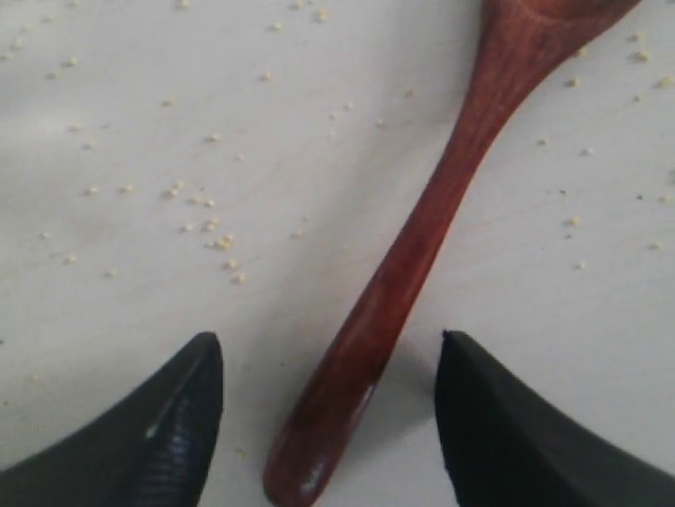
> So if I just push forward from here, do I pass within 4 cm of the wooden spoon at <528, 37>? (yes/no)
no
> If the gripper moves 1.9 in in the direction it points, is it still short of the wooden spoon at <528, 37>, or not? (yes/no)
no
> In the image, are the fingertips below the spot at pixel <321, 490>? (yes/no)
no
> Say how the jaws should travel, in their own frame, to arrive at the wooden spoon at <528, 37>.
4.3 cm right, 7.1 cm up, 2.1 cm forward
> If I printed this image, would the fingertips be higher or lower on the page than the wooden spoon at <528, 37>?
lower
